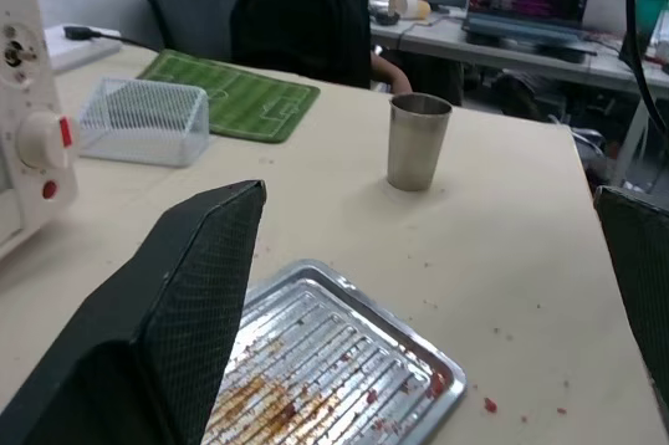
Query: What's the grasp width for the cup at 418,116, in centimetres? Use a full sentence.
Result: The real-world width of the cup at 418,116 is close to 5 centimetres.
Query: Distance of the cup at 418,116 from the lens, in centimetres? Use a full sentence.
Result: The range from the camera to the cup at 418,116 is 46 centimetres.
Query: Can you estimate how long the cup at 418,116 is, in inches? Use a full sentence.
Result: At full length, the cup at 418,116 measures close to 4 inches.
